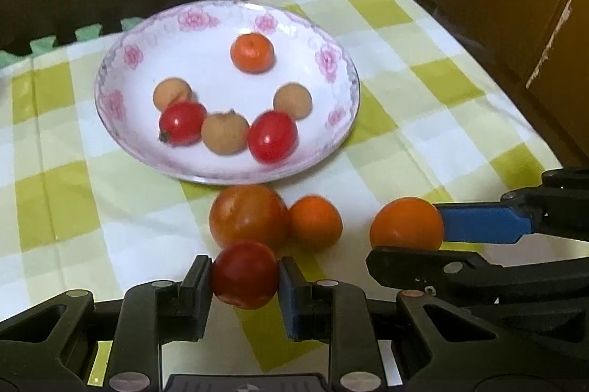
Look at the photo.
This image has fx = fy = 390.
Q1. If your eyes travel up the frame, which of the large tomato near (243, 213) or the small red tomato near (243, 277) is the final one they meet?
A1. the large tomato

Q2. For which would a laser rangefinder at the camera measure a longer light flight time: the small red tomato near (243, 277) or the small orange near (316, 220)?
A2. the small orange

